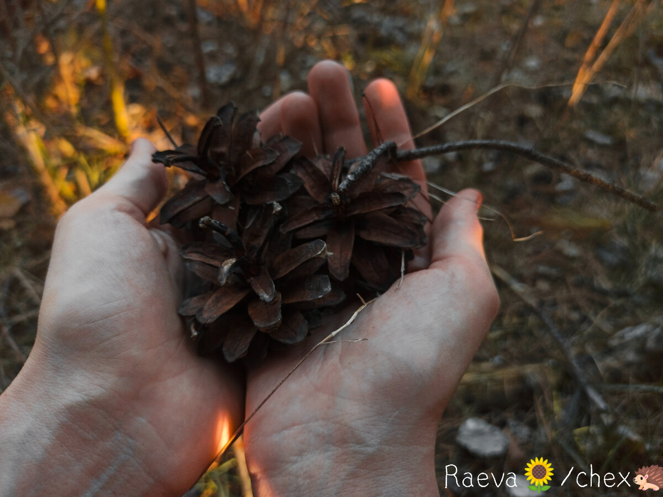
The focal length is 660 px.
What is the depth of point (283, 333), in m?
0.27
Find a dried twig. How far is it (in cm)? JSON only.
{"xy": [530, 156], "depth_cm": 30.9}
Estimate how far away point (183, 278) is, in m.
0.31
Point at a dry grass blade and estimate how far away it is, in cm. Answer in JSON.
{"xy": [284, 379], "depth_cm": 26.1}
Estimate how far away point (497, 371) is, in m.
0.38
